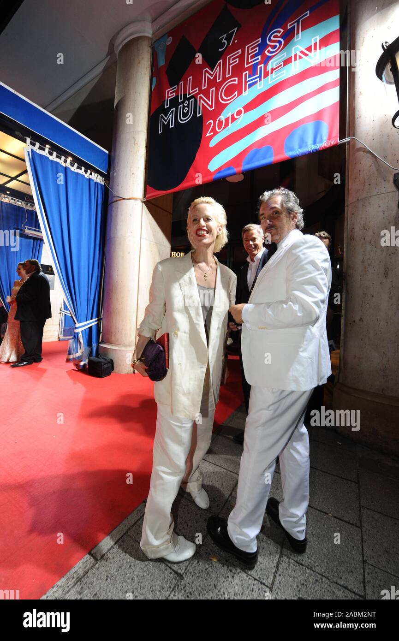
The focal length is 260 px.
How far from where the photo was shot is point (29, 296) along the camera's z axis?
5.27m

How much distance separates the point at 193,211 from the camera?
1449mm

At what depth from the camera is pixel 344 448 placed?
2.54 metres

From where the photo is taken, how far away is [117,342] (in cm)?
493

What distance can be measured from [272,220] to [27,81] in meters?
7.95

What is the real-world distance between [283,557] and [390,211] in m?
3.05

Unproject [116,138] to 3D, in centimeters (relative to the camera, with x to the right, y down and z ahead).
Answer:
(-163, -356, 507)

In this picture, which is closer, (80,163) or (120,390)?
(120,390)

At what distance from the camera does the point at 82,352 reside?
4.89m

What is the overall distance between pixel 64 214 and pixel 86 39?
371 cm

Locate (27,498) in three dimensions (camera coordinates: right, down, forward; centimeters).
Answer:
(-117, 121, 176)

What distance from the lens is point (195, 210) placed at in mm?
1437

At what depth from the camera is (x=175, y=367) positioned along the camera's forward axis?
1307mm

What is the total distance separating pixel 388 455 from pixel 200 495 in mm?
1953

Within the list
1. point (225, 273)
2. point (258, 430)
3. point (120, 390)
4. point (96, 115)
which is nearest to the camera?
point (258, 430)

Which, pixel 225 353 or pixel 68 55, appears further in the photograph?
pixel 68 55

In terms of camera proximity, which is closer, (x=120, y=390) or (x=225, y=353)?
(x=225, y=353)

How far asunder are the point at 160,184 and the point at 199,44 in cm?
223

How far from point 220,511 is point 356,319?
232 cm

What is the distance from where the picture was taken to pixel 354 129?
291cm

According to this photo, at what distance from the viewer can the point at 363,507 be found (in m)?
1.79

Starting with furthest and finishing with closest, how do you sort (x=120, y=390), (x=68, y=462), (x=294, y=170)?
(x=294, y=170), (x=120, y=390), (x=68, y=462)

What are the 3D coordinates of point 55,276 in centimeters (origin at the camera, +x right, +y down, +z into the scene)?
(-486, -147, 877)
